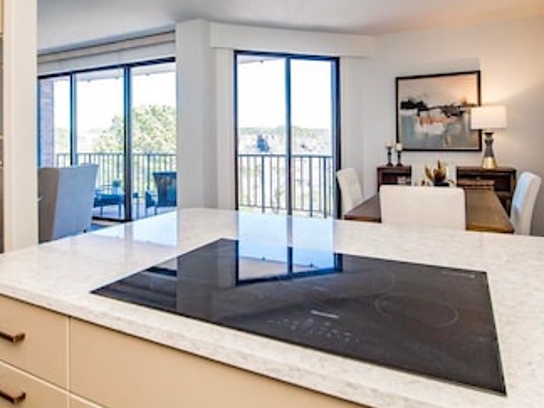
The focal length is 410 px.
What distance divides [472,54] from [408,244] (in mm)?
4107

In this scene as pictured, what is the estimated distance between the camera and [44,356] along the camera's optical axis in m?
0.93

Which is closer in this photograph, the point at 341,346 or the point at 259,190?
the point at 341,346

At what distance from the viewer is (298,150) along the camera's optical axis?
205 inches

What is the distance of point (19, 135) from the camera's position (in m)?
1.76

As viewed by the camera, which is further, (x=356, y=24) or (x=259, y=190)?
(x=259, y=190)

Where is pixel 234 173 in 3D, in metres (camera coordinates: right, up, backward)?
(-0.44, 0.38, -4.67)

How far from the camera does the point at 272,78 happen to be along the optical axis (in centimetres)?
491

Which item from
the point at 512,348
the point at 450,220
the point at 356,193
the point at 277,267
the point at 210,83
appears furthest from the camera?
the point at 210,83

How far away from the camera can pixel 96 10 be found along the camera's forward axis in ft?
12.4

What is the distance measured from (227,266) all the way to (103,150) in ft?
17.7

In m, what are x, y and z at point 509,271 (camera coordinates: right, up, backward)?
(0.57, -0.15, -1.03)

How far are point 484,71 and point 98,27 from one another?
172 inches

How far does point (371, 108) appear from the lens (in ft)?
16.6

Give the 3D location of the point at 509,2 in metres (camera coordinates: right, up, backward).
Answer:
(2.27, 1.95, -3.74)

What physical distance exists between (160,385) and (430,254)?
784mm

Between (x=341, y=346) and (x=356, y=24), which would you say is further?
(x=356, y=24)

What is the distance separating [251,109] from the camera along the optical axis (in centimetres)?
494

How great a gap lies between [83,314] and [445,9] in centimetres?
432

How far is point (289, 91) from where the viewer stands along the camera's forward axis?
16.3 feet

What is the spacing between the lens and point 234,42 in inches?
172

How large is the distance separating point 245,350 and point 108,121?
5.53m

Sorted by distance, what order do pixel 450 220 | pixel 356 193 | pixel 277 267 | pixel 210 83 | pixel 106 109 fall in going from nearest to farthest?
pixel 277 267, pixel 450 220, pixel 356 193, pixel 210 83, pixel 106 109
